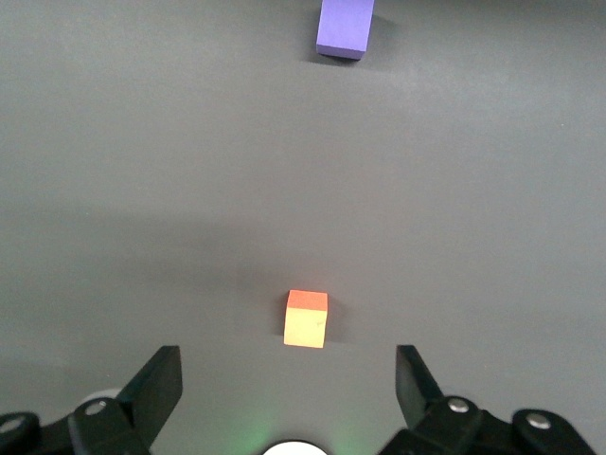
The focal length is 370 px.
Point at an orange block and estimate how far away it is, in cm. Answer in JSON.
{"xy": [307, 318], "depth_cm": 53.9}
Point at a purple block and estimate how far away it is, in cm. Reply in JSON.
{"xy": [343, 27], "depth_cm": 44.1}
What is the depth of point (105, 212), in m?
0.568
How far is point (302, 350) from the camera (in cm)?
61.5
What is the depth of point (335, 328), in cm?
60.2
